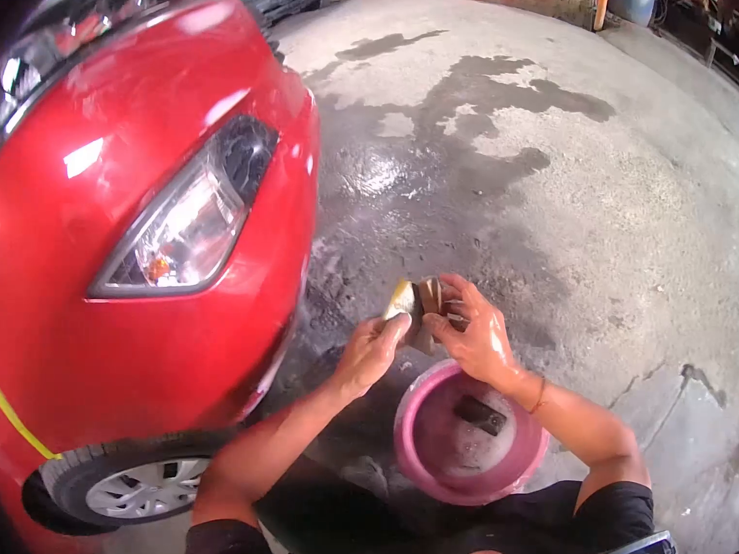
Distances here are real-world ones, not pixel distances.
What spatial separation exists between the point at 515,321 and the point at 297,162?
647 millimetres

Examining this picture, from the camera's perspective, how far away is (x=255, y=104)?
34.7 cm

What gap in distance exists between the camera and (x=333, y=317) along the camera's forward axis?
2.808ft

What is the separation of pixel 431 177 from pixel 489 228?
0.279m

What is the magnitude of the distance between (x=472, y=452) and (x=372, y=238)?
2.232 feet

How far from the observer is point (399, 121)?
1.151 metres

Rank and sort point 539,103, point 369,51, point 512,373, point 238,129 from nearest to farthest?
point 512,373
point 238,129
point 539,103
point 369,51

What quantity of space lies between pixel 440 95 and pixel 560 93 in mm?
636

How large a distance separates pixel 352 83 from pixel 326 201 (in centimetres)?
86.4

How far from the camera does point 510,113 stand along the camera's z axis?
3.473 feet

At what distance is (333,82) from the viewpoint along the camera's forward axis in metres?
1.470

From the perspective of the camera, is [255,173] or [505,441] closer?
[255,173]

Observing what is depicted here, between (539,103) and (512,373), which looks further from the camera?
(539,103)

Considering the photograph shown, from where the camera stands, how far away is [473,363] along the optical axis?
0.315 meters

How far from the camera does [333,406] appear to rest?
0.325 meters

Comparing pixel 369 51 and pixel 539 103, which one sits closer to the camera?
pixel 539 103

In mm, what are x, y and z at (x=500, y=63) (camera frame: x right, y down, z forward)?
(713, -1253, 1277)

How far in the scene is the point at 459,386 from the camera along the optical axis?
612 mm

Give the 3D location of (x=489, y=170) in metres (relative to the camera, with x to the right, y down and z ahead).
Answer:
(0.414, -0.381, 0.943)

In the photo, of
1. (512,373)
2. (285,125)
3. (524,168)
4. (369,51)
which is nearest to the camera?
(512,373)

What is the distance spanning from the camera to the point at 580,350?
24.70 inches

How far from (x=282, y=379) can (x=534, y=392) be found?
2.423 ft

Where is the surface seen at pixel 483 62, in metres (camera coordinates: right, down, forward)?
(0.615, -1.259, 1.305)
